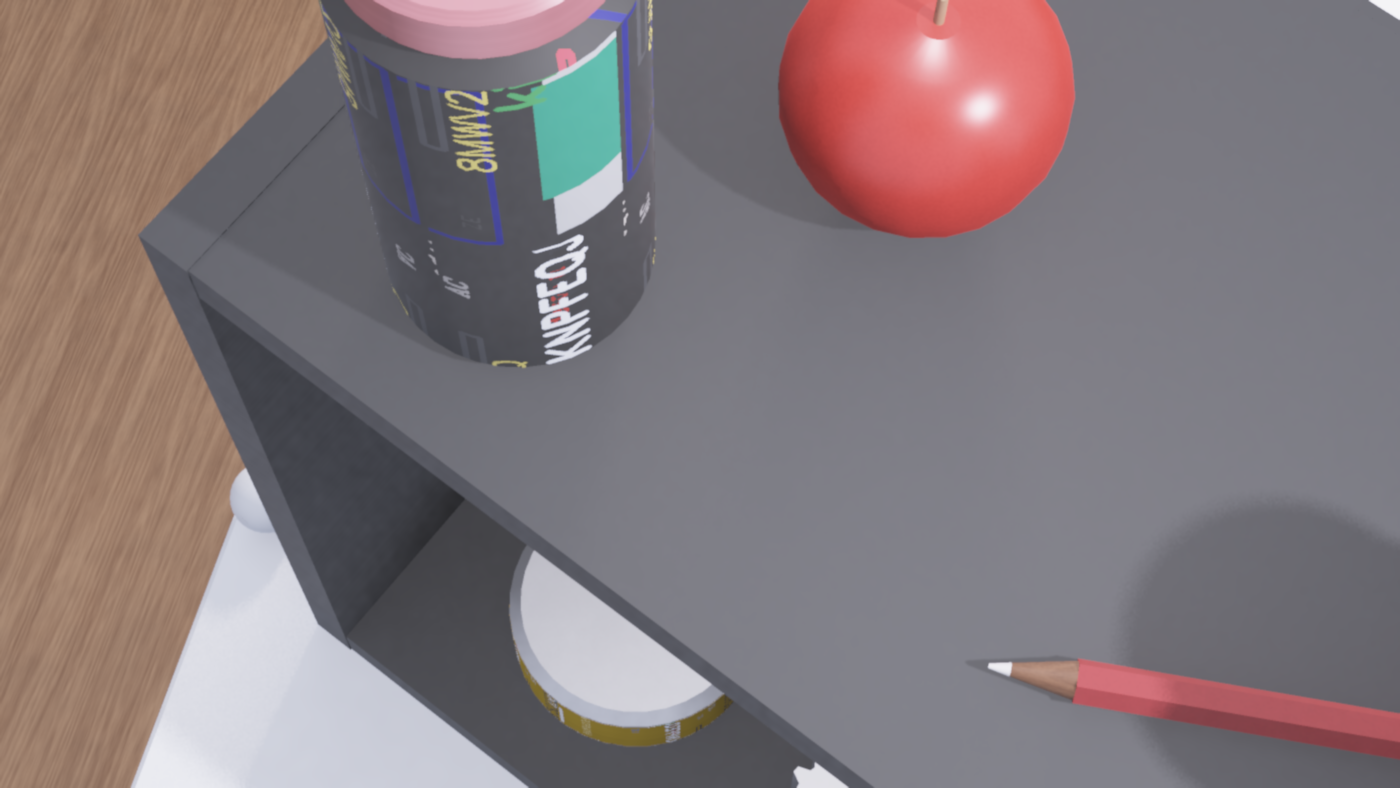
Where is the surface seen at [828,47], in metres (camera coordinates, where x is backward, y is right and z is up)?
(-0.536, 0.028, 0.075)

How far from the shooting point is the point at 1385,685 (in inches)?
21.19

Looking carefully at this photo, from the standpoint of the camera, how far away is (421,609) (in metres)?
0.85

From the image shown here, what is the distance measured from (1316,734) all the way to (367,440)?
326 millimetres

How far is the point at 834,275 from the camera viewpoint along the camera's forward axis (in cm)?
57.4

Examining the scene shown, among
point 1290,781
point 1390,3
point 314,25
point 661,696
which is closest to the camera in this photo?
point 1290,781

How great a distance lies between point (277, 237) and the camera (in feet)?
1.89

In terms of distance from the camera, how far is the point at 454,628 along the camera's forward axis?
0.85 meters

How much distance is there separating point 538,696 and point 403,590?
6.4 cm

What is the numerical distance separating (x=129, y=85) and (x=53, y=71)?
6.1cm

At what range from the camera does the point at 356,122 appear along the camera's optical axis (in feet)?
1.58

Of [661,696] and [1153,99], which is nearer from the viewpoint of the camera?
[1153,99]

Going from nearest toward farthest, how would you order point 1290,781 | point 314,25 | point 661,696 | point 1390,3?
point 1290,781 < point 661,696 < point 1390,3 < point 314,25

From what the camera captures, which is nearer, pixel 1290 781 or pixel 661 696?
pixel 1290 781

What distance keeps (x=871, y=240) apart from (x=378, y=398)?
0.396 feet

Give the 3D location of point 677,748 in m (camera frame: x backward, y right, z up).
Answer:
(-0.836, -0.008, -0.120)

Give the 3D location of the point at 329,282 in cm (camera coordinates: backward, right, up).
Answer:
(-57.2, -8.6, 2.6)

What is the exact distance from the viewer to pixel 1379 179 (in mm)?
585

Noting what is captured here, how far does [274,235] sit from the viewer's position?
0.58 meters

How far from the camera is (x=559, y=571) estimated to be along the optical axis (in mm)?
822

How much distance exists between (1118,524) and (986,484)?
0.03 metres

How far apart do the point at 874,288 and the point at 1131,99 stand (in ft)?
0.27

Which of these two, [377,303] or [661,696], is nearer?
[377,303]
